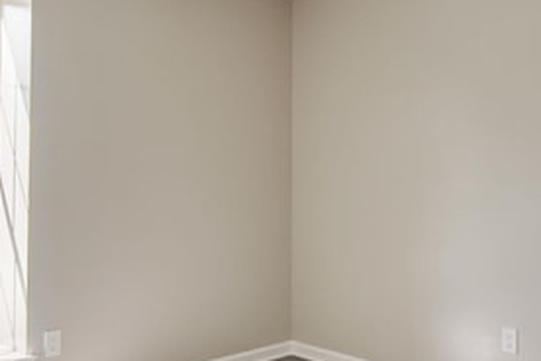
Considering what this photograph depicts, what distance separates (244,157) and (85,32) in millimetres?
1235

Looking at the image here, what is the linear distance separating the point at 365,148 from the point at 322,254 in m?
0.78

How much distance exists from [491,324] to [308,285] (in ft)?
4.55

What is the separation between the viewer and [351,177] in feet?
13.0

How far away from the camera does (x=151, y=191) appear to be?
363 centimetres

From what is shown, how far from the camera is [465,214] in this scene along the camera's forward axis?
3339mm

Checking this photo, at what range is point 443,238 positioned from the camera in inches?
135

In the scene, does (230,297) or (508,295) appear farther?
(230,297)

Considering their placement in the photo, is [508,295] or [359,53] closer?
[508,295]

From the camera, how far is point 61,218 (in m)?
3.27

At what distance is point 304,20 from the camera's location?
4.32 metres

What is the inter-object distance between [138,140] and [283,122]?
1.15 m

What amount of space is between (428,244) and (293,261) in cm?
115

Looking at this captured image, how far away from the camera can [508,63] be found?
10.4 ft

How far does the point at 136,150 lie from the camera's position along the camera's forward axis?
3.56 m

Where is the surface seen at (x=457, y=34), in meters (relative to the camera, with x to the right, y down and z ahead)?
(1.02, -0.79, 3.41)

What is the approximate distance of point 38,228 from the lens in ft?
10.5

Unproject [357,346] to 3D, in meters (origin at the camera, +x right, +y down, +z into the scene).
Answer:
(0.56, 1.06, 3.90)

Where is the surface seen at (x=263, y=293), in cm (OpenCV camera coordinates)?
(-4, 77, 420)

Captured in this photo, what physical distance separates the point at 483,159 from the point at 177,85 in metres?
1.79
